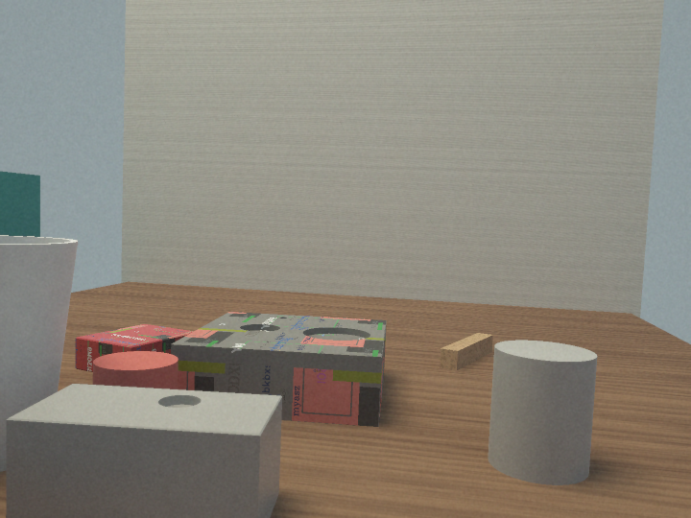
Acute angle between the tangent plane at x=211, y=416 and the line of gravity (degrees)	90°
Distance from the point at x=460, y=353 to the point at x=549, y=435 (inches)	8.2 inches
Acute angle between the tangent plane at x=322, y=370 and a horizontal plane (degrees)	90°
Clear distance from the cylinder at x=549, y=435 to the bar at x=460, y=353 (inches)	6.1 inches
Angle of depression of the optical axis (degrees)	4°
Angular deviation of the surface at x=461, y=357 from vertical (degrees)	0°
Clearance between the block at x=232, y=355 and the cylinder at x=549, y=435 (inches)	2.5 inches
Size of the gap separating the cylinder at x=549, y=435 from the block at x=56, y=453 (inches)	4.1 inches
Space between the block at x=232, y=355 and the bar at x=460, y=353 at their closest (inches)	2.0 inches
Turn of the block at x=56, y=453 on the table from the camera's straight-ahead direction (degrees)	87°
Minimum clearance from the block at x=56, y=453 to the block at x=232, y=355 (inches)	3.5 inches
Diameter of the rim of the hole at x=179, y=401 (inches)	0.6 inches
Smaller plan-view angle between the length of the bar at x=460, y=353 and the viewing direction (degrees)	31°
